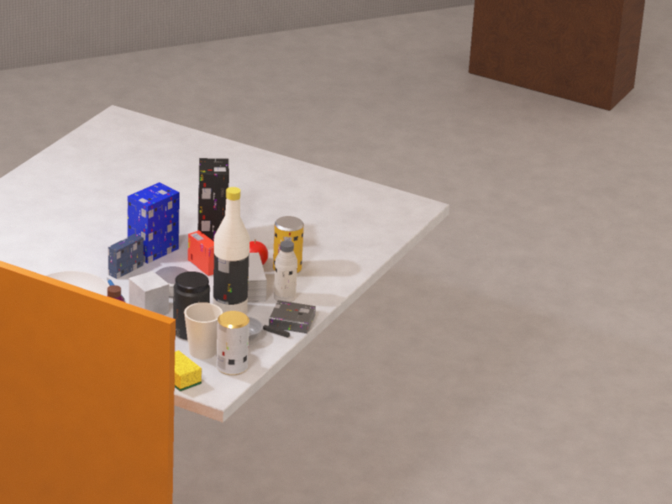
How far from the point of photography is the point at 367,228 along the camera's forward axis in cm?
519.2

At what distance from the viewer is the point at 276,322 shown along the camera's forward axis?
4777mm

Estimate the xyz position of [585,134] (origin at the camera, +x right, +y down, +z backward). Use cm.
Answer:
(84.1, -39.4, -743.9)

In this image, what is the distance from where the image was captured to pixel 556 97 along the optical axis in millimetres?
7685

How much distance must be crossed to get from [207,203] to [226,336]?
1.690 feet

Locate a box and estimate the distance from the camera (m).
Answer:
[125, 255], 4.928 m

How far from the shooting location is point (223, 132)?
732.1 cm

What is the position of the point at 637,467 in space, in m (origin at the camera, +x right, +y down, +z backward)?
(0.786, 0.561, -5.758)

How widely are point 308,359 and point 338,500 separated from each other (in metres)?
0.660

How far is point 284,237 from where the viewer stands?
194.21 inches

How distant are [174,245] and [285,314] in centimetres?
39.4

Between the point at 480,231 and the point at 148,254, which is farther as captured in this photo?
the point at 480,231

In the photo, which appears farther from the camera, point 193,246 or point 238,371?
point 193,246

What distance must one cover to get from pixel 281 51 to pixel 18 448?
11.821ft

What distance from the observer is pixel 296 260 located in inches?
190.80

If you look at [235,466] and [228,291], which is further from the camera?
[235,466]

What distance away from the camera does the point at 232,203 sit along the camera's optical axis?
15.384ft

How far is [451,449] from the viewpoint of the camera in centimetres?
578.6
